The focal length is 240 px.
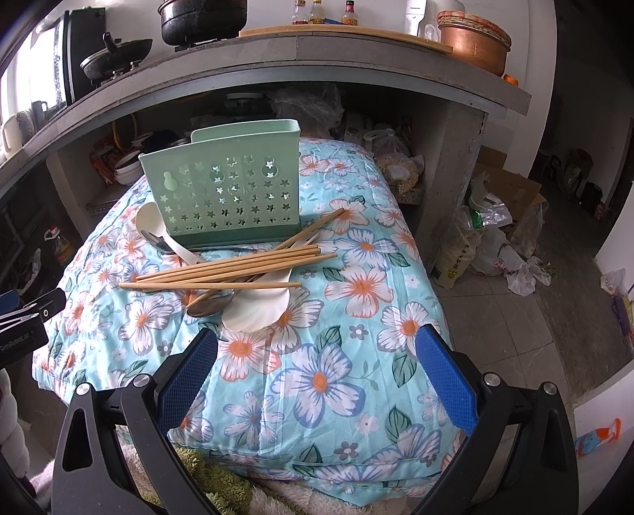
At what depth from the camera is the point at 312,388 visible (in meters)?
0.183

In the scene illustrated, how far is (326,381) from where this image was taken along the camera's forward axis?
189mm

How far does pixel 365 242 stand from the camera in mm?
296

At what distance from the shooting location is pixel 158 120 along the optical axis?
0.890 meters

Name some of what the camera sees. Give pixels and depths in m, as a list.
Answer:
- perforated mint-green plastic holder [222, 190]: 0.260 m
- soft blue flowered cover [357, 380]: 0.189 m

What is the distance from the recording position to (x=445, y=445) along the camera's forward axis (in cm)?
14.0

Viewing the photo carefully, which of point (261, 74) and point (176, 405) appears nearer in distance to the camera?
point (176, 405)

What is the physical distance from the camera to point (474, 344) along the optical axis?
706 millimetres

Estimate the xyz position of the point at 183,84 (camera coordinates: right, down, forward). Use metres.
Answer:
(-0.304, -0.413, 0.392)

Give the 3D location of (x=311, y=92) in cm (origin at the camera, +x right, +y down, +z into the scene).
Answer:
(-0.7, -46.0, 54.9)

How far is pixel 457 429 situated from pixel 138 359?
0.310 m

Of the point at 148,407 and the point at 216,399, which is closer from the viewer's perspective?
the point at 148,407

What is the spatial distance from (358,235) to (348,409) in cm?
20.6

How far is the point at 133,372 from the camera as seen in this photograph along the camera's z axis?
0.172 metres

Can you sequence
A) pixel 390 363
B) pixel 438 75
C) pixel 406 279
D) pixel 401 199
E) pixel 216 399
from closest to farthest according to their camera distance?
pixel 216 399 → pixel 390 363 → pixel 406 279 → pixel 438 75 → pixel 401 199

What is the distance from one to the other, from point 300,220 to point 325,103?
1.367ft

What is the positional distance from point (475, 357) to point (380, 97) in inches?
42.19

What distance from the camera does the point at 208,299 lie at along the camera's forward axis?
0.245m
